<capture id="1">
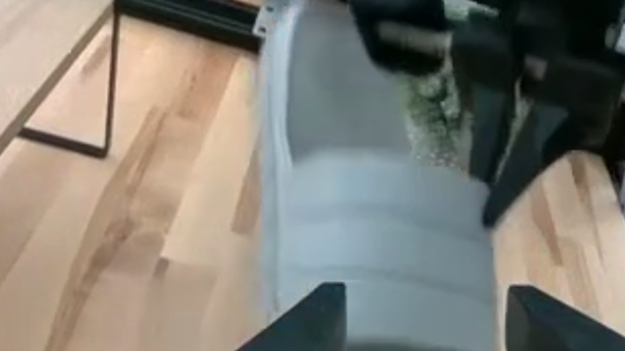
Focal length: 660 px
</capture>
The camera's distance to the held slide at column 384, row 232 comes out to 25.3 cm.
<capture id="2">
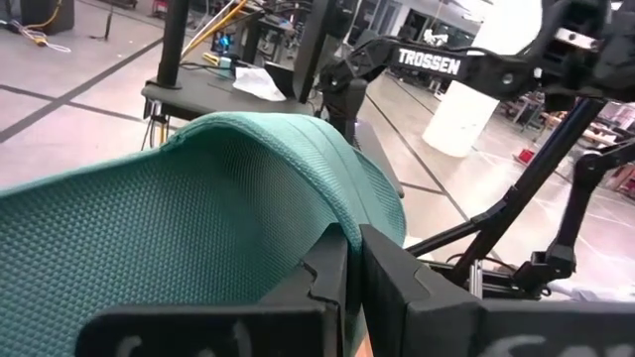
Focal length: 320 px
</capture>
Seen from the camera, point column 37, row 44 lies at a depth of 305.9 cm.
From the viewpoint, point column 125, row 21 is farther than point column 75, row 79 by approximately 181.1 cm.
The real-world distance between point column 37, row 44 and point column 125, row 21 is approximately 182.5 cm.
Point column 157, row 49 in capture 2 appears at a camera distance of 410.4 cm.
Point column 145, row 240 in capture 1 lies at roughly 49.6 cm from the camera.
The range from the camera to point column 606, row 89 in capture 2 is 32.7 cm.
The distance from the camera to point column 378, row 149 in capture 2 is 122.9 cm.
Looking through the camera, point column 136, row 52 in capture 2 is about 374.8 cm away.
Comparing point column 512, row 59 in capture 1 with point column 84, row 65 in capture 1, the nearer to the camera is point column 512, row 59 in capture 1.
